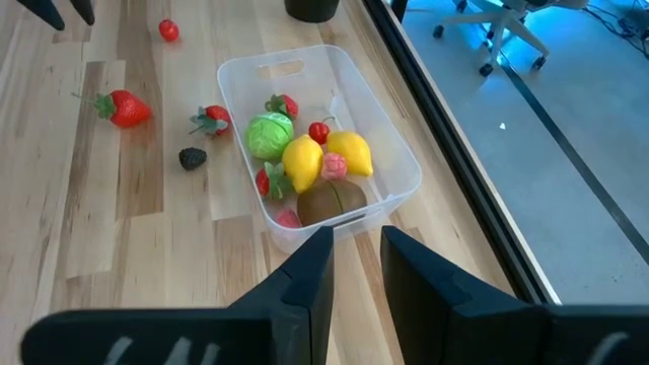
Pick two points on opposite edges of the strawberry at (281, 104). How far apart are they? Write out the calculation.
Real size ~ 3.3 cm
Opposite edges: (269, 100), (297, 110)
Size in the image = sqrt((297 - 269)**2 + (110 - 100)**2) = 30 px
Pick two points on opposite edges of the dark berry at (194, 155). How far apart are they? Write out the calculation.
Real size ~ 2.6 cm
Opposite edges: (180, 163), (204, 151)
Size in the image = sqrt((204 - 180)**2 + (163 - 151)**2) = 27 px
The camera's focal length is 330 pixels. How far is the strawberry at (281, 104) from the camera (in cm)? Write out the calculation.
Distance = focal length * real size / size in the image = 330 * 3.3 / 30 = 36.3 cm
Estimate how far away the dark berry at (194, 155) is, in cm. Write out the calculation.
Distance = focal length * real size / size in the image = 330 * 2.6 / 27 = 31.8 cm
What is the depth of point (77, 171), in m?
0.33
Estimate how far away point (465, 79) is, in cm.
179.7
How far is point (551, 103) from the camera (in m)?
1.78
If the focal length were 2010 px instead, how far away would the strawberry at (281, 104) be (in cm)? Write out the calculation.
Distance = focal length * real size / size in the image = 2010 * 3.3 / 30 = 221.1 cm
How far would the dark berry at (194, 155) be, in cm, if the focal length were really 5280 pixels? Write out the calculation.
Distance = focal length * real size / size in the image = 5280 * 2.6 / 27 = 508.4 cm
